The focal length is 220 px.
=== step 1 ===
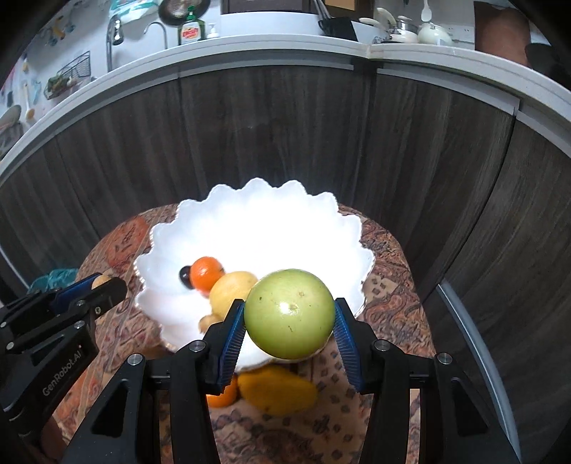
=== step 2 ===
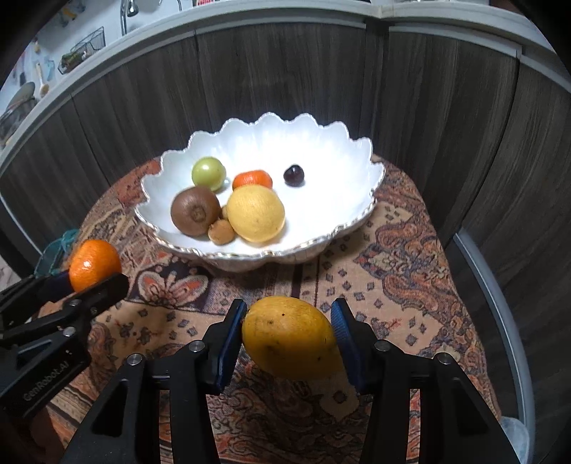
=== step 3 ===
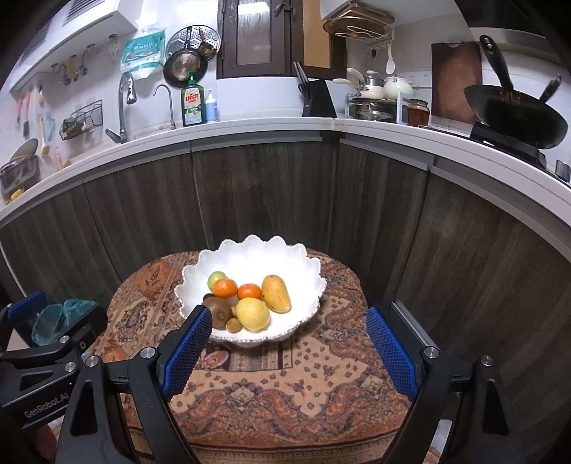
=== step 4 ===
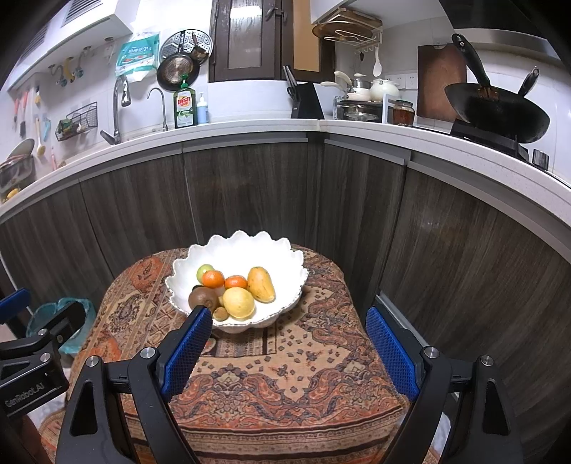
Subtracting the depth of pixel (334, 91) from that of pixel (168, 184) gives -43.2 centimeters.
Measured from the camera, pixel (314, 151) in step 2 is 30.2 centimeters away.
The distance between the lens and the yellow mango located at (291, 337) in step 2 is 8.7 centimeters.
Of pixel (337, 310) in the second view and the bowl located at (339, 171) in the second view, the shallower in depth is pixel (337, 310) in the second view.
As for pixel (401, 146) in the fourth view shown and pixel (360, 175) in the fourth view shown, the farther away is pixel (360, 175) in the fourth view shown.
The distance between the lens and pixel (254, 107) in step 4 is 99.3 centimeters.
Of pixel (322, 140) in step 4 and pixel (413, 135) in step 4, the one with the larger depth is pixel (322, 140) in step 4.
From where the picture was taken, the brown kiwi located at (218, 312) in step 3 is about 34.5 centimeters away.
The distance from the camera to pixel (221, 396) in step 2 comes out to 13.9 centimeters.
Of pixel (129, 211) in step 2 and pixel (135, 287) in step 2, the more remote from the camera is pixel (129, 211) in step 2.
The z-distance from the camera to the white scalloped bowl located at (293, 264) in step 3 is 47.7 centimeters.
